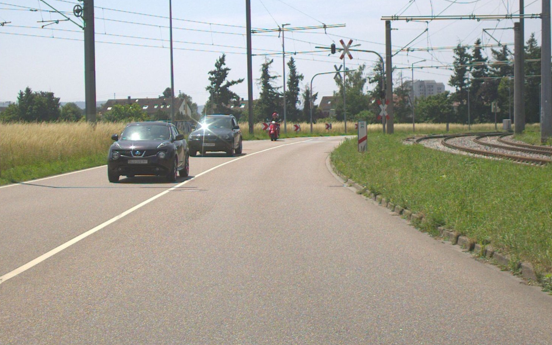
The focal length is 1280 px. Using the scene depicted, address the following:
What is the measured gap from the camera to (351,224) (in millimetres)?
20272

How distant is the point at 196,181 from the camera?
33643 mm

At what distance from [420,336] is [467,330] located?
55cm

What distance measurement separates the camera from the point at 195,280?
13.0 m

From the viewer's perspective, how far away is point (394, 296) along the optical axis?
1203 centimetres

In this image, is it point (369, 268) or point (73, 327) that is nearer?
point (73, 327)

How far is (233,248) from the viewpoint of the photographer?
16348mm

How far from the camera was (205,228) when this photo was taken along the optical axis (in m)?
19.2

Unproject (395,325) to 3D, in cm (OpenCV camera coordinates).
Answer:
(95, 121, 1025)

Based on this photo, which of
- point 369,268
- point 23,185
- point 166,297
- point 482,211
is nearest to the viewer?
point 166,297

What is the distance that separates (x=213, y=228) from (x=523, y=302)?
8.02 meters

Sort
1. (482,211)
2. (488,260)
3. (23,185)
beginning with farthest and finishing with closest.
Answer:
(23,185) > (482,211) > (488,260)

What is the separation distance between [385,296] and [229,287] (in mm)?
1518

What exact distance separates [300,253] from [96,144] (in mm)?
33786

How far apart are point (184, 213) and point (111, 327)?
40.9 feet

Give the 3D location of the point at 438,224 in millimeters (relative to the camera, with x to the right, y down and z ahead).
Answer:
(2371, 752, 18789)

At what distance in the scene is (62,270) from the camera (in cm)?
1385

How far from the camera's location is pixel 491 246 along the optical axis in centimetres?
1523

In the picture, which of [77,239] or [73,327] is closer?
[73,327]

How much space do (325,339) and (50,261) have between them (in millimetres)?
5891

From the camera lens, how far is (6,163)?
3450 centimetres

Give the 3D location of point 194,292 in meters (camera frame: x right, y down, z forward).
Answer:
(-0.76, 1.12, 11.99)

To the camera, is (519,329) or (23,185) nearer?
(519,329)
